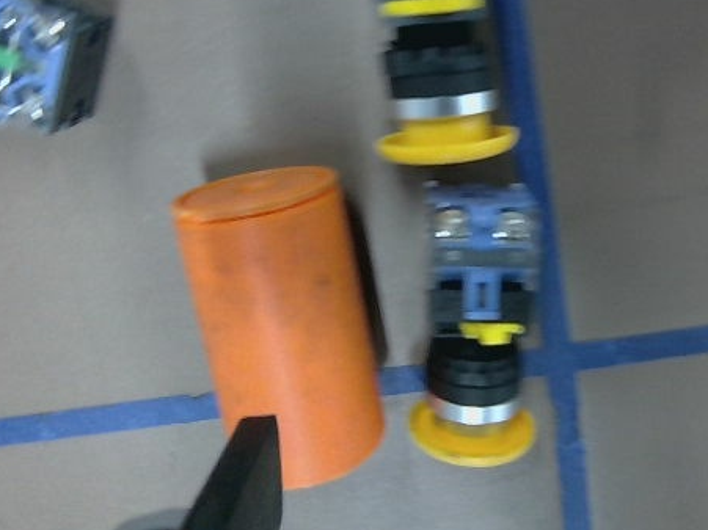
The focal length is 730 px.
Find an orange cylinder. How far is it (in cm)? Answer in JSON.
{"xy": [266, 235], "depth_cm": 18.6}
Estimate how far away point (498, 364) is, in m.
0.211
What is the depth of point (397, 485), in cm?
24.9
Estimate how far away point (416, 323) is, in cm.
24.0
